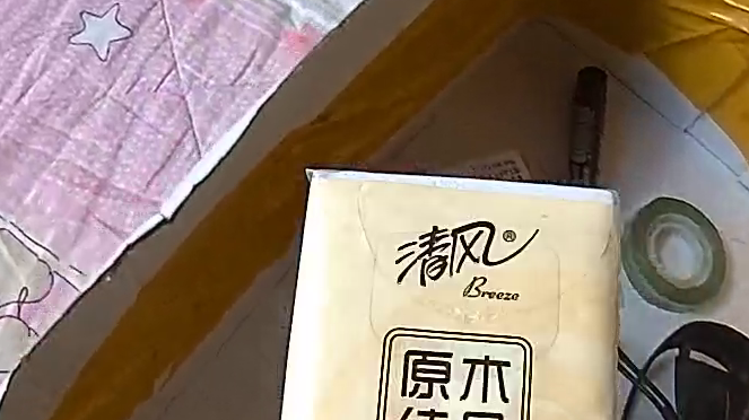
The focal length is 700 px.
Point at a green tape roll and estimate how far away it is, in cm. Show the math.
Position in the image: (675, 257)
Opposite edges: (641, 208), (705, 304)
Span in the image = sqrt((705 - 641)^2 + (304 - 208)^2) = 115 px
Actual span: about 4.9 cm
Depth = focal length * actual span / span in the image = 700 * 4.9 / 115 = 29.8 cm
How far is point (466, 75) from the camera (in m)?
0.28
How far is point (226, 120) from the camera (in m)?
0.26
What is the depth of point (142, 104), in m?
0.26
